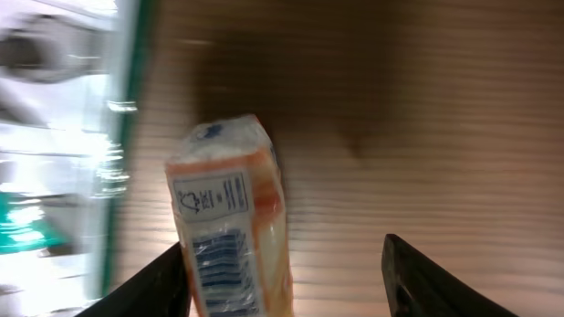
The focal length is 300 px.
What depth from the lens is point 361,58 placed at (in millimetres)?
115

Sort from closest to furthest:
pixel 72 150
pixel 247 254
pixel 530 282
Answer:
pixel 247 254
pixel 72 150
pixel 530 282

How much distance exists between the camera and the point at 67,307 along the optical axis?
11.6cm

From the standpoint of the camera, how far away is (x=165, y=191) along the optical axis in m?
0.122

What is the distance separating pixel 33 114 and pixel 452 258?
183mm

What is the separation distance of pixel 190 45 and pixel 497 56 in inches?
4.86

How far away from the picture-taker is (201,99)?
0.114 metres

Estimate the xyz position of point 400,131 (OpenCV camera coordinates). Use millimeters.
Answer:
(50, -12, 125)

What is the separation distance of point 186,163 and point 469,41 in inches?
4.69

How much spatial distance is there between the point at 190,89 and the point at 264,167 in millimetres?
55

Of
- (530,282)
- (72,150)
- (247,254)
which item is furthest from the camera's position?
(530,282)

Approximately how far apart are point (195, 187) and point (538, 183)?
0.156m

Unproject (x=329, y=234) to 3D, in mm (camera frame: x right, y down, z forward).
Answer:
(21, 34, 135)

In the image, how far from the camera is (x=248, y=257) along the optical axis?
7.9 cm

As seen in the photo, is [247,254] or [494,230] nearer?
[247,254]

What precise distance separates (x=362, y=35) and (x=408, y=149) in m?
0.051

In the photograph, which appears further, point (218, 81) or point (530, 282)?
point (530, 282)

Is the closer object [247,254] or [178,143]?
[247,254]

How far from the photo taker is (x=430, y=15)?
0.114 meters

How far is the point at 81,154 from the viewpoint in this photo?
4.08 inches

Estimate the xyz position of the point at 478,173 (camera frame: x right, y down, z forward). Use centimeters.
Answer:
(8.9, 0.7, 13.4)

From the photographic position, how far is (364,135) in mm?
124

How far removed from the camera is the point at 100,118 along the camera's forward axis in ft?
0.337
